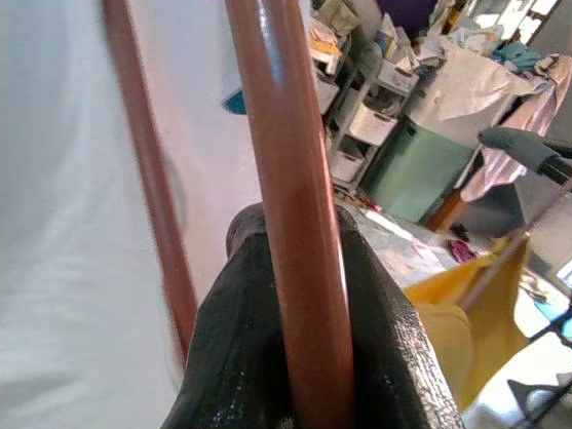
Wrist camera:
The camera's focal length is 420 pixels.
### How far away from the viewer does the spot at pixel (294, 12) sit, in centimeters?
About 6.3cm

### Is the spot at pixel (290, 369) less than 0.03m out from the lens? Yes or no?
No

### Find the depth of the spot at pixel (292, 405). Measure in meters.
About 0.066m

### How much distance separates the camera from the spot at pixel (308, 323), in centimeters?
About 6.1cm

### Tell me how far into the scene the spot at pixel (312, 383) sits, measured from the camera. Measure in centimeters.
About 6.4cm

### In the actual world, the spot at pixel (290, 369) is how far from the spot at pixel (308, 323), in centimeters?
About 0.9cm

